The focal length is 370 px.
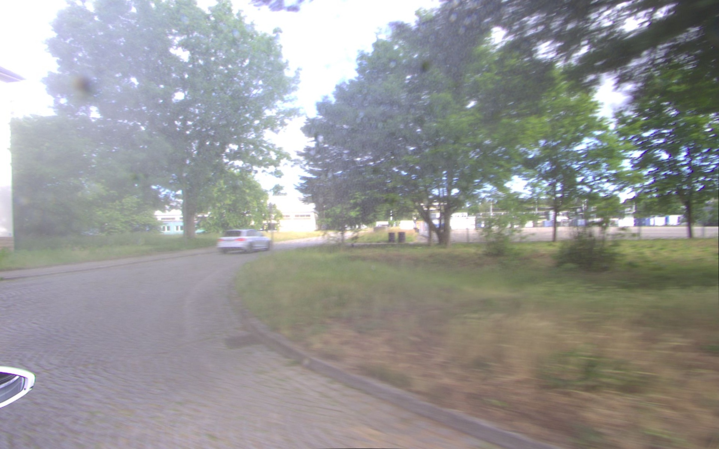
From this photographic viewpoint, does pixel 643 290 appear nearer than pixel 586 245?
Yes

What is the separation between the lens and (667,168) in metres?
21.7

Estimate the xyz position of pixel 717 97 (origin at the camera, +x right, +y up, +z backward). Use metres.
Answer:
(3.22, 1.16, -3.31)

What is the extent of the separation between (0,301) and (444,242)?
714 inches

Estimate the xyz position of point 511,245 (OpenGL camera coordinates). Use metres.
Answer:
(5.44, -0.49, -13.17)

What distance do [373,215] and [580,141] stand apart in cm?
1227

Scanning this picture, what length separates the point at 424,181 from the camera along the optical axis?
16738 millimetres

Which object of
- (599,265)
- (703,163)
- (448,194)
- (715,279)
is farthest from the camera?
(703,163)

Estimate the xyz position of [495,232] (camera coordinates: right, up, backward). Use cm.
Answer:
(496, -6, -1340)

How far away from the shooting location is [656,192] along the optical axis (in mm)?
22559

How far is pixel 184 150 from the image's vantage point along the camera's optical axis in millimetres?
23899

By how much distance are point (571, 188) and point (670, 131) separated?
6.78 metres

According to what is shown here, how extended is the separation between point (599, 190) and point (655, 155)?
9.97 ft

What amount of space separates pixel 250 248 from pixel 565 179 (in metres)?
18.1

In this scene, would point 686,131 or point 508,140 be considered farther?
point 686,131

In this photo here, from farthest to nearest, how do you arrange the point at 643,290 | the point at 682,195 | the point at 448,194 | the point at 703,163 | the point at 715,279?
the point at 682,195 > the point at 703,163 > the point at 448,194 > the point at 715,279 > the point at 643,290

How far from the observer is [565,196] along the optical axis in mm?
20699

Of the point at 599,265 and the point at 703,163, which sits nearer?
the point at 599,265

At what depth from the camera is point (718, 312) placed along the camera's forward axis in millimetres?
4072

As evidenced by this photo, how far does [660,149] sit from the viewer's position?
21345 mm

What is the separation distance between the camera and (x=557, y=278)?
768cm

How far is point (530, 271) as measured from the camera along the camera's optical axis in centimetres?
912

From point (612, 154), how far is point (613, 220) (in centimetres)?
1149
